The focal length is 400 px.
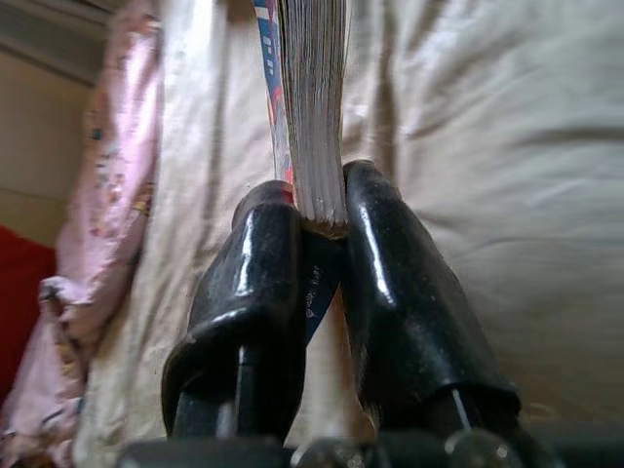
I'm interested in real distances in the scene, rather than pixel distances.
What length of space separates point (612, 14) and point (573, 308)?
0.462 feet

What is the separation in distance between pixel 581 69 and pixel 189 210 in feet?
1.663

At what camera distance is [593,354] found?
158mm

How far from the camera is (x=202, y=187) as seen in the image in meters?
0.567

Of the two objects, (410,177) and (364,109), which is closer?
(410,177)

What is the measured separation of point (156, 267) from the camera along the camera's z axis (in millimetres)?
647

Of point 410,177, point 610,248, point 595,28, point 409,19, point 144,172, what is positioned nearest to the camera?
point 610,248

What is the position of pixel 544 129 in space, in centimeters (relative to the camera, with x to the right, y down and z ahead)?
(12.0, -5.1, 19.6)

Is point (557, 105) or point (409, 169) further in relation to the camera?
point (409, 169)

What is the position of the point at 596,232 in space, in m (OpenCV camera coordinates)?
(0.124, 0.001, 0.166)

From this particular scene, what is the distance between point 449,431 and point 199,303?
48 mm

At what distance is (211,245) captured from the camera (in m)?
0.498

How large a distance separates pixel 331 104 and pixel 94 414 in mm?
861

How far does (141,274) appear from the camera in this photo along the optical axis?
70.1cm

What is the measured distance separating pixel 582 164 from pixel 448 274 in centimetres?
15.4

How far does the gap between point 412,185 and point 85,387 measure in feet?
2.770

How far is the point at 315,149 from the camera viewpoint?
7.6 cm

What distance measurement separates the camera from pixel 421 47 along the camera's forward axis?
28.4 centimetres

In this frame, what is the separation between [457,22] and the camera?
0.262 m

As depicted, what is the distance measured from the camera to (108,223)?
0.828 m

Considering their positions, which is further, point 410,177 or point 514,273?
point 410,177

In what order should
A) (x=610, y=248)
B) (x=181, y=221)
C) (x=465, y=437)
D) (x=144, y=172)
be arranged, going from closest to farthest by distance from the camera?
(x=465, y=437)
(x=610, y=248)
(x=181, y=221)
(x=144, y=172)

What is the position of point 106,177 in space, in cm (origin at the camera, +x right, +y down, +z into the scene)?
(-55.1, -14.2, 106.5)
